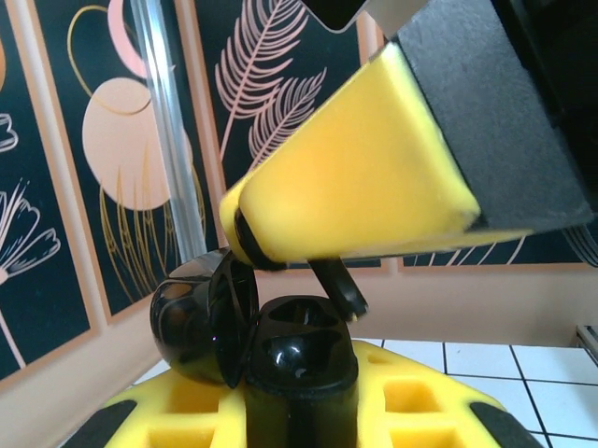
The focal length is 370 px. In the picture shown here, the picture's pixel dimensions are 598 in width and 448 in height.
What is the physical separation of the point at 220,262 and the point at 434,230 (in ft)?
0.139

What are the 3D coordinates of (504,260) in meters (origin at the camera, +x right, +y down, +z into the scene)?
(0.359, 0.060, 0.637)

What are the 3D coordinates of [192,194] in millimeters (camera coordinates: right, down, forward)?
(-227, -69, 804)

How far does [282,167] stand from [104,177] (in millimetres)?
667

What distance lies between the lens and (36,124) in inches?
20.98

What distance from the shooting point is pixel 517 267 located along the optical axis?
0.632 meters

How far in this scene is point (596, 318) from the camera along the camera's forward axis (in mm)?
607

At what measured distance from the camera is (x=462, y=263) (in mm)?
661

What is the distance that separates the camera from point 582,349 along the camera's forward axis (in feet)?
1.813

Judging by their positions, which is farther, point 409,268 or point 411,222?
point 409,268

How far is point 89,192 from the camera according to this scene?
0.608 metres

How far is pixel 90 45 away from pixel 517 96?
73.9 centimetres

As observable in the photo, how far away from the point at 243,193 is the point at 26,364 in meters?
0.593

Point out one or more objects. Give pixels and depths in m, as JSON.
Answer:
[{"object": "case", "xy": [280, 359], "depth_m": 0.069}, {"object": "black earbud", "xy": [338, 286], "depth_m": 0.072}]

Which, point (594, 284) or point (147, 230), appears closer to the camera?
point (594, 284)

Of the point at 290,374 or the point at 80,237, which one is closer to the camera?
the point at 290,374

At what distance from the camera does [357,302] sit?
0.071m

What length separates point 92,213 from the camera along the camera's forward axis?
2.011 feet
